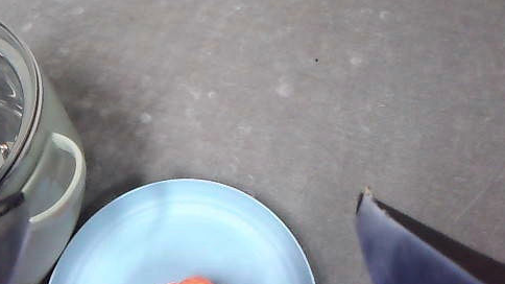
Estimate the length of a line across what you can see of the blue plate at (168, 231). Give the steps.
Actual size ≈ 19.4 cm
Edge pixels: (53, 273), (311, 273)
Apparent size = 311 − 53 = 258 px
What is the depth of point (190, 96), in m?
0.488
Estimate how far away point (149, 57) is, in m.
0.526
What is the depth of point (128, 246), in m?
0.390
